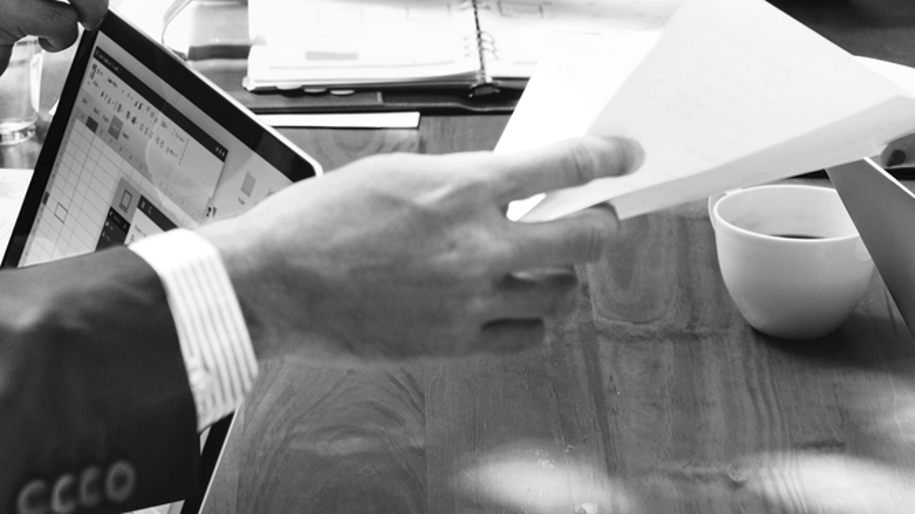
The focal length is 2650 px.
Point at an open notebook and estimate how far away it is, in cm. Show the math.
Location: (438, 29)
Endpoints: (253, 45), (676, 8)
Size in pixels = sqrt((676 - 253)^2 + (45 - 8)^2) = 425 px
Actual size: about 34.2 cm
Depth = focal length * actual size / size in pixels = 2650 * 34.2 / 425 = 213.2 cm
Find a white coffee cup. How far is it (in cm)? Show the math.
Location: (789, 258)
Endpoints: (731, 191), (842, 321)
Size in pixels = sqrt((842 - 731)^2 + (321 - 191)^2) = 171 px
Actual size: about 10.0 cm
Depth = focal length * actual size / size in pixels = 2650 * 10.0 / 171 = 155.0 cm
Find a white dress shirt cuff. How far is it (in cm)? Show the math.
Location: (203, 321)
Endpoints: (173, 229), (232, 411)
Size in pixels = sqrt((232 - 173)^2 + (411 - 229)^2) = 191 px
Actual size: about 8.6 cm
Depth = focal length * actual size / size in pixels = 2650 * 8.6 / 191 = 119.3 cm
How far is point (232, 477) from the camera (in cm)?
137.9
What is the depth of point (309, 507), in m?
1.345
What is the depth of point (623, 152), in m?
1.218
